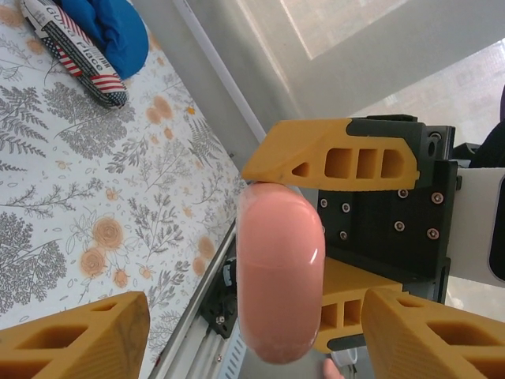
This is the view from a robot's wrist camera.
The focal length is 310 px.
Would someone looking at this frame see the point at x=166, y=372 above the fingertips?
no
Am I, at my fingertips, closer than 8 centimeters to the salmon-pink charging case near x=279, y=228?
yes
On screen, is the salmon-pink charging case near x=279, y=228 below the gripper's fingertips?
no
